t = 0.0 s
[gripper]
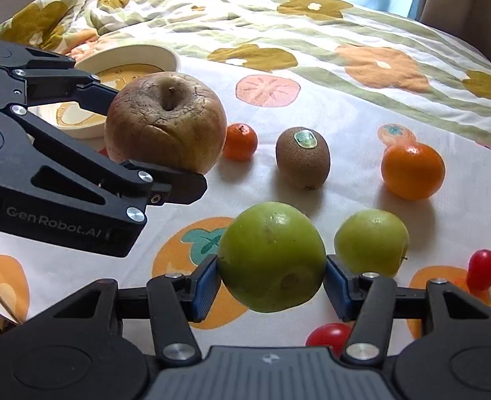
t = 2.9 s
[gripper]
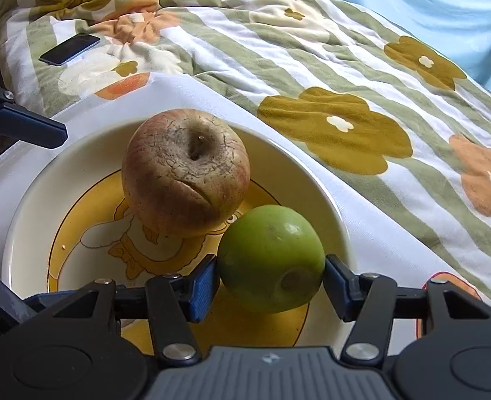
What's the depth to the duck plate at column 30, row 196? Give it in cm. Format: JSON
{"estimate_cm": 15.7}
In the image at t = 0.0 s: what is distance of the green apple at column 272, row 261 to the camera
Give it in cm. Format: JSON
{"estimate_cm": 11.7}
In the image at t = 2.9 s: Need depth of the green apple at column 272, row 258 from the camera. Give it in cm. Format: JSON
{"estimate_cm": 11.8}
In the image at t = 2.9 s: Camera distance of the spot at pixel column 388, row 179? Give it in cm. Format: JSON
{"estimate_cm": 48.1}
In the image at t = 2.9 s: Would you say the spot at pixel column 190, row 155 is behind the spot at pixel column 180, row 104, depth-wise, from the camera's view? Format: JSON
{"estimate": false}
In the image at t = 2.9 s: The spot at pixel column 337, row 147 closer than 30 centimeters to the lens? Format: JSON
{"estimate": false}
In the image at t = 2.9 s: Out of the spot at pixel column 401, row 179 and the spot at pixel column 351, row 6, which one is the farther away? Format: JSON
{"estimate": "spot at pixel column 351, row 6"}
